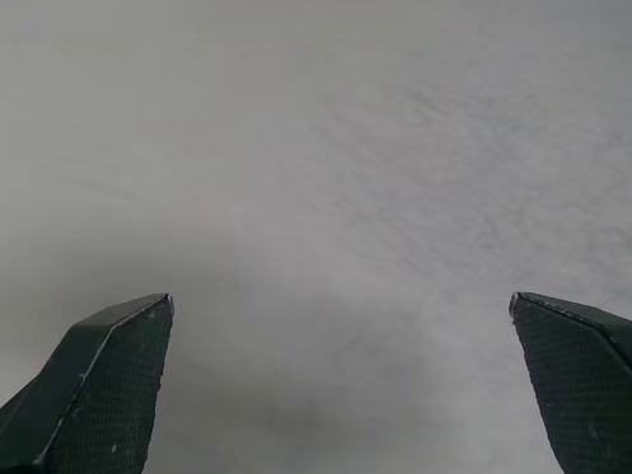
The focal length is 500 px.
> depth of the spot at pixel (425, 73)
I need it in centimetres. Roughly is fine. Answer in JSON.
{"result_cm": 24}
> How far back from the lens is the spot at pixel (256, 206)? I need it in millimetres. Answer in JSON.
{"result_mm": 185}
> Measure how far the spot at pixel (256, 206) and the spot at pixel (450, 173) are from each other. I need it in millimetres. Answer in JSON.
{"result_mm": 77}
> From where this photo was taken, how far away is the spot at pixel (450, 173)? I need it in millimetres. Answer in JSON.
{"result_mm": 199}
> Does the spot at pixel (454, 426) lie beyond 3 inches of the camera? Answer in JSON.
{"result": true}
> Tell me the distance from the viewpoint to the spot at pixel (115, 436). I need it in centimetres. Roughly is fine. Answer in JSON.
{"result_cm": 7}
